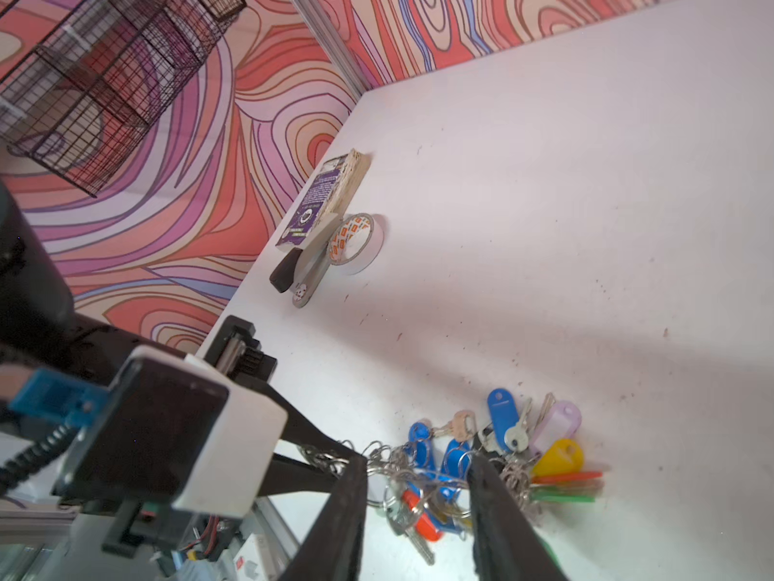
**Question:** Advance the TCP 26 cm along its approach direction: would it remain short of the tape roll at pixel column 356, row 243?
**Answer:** Yes.

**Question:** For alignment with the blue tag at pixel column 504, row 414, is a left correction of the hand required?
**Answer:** No.

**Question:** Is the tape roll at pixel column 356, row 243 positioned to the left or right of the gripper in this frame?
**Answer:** left

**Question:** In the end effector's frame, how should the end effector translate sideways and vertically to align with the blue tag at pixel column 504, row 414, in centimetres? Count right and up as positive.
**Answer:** [7.8, -11.9]

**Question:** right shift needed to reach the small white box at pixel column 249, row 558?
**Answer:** No.

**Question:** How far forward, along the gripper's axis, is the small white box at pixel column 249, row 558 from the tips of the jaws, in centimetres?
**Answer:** 11.6

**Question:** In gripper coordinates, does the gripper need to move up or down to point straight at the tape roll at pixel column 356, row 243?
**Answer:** down

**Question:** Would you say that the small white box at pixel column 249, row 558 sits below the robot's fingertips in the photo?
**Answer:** Yes.

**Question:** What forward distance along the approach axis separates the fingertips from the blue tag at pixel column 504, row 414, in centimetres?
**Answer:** 13.3

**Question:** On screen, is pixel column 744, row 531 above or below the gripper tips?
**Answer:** Below.

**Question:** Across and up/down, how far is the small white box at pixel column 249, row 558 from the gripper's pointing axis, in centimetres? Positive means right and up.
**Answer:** [-16.0, -28.2]

